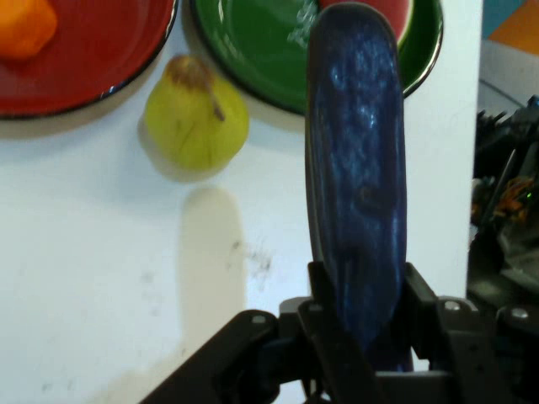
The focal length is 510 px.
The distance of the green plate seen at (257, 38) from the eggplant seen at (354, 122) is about 12 inches.
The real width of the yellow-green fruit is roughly 3 inches.
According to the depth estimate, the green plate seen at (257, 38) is 18 inches from the camera.
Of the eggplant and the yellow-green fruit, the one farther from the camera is the yellow-green fruit.
